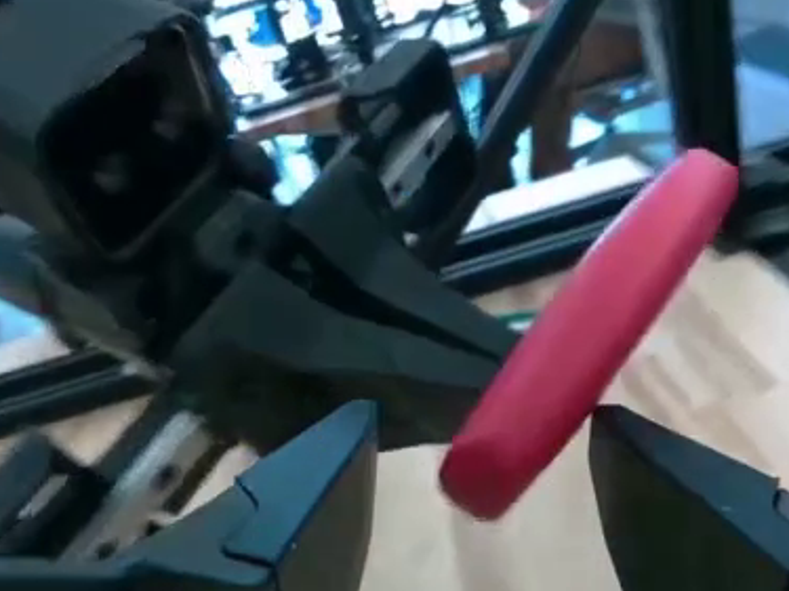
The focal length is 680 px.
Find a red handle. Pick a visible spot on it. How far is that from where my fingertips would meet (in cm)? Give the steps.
Where the fingertips would meet: pixel (488, 435), depth: about 11.0 cm
Red handle: pixel (590, 331), depth: about 9.6 cm
Forward = object depth - fingertip depth = 9.6 - 11.0 = -1.4 cm
Right of the fingertips: about 1.3 cm
Down from the fingertips: about -1.7 cm
Straight-line distance = sqrt(forward^2 + right^2 + down^2) = sqrt((-1.4)^2 + 1.3^2 + (-1.7)^2) = 2.6 cm
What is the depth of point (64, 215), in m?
0.15
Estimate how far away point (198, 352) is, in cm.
14.9
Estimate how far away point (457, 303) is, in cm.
15.7
